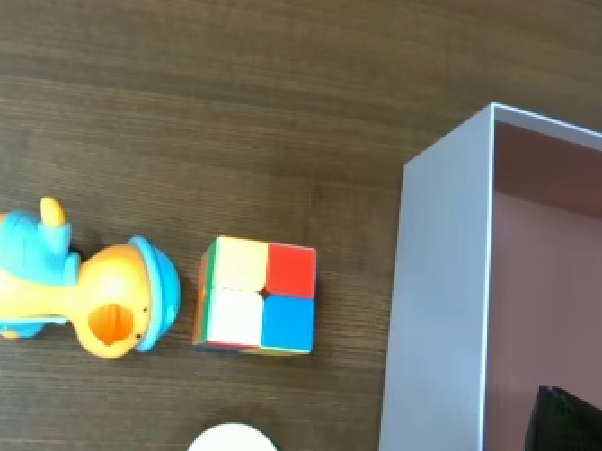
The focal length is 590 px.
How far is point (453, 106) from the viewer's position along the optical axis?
39.8 centimetres

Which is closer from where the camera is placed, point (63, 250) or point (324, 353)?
point (63, 250)

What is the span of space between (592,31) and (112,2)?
1.161 feet

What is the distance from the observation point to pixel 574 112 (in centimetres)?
43.0

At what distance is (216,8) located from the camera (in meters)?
0.362

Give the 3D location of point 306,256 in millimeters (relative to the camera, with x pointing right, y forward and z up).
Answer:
(2, 285, -15)

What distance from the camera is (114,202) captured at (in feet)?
1.022

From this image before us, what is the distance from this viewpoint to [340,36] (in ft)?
1.263

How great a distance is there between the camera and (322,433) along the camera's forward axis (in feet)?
1.036

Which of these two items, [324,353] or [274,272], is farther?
[324,353]

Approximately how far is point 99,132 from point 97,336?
123 millimetres

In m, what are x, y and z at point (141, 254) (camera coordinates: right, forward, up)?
(-0.074, 0.264, -0.013)

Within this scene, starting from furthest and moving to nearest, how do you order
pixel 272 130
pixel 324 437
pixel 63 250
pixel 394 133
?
pixel 394 133, pixel 272 130, pixel 324 437, pixel 63 250

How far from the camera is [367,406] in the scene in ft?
1.074

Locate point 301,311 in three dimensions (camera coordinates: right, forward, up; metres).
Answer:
(-0.001, 0.277, -0.040)

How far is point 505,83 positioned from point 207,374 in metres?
0.285

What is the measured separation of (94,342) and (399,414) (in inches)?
6.25

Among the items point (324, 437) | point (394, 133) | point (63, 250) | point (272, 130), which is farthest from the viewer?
point (394, 133)

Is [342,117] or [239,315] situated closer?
[239,315]

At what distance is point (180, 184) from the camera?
0.326m

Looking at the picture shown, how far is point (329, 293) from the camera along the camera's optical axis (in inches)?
13.27

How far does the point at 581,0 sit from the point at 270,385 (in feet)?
1.239

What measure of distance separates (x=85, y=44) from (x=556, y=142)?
26.7cm
